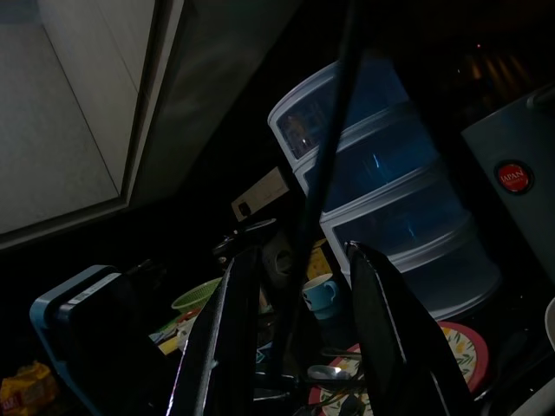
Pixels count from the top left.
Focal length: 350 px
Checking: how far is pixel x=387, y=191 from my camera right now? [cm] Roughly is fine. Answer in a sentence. Looking through the camera, pixel x=387, y=191 is about 50 cm away.
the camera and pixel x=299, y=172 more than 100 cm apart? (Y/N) N
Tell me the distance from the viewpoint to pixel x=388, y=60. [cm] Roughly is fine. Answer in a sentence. Looking through the camera, pixel x=388, y=60 is about 57 cm away.
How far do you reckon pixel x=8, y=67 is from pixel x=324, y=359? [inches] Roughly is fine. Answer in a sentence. The segment joining pixel x=8, y=67 and pixel x=324, y=359 has a length of 46 in.
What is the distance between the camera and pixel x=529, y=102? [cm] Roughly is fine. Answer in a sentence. The distance from the camera to pixel x=529, y=102 is 39 cm.
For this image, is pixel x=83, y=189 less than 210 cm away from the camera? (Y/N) Y
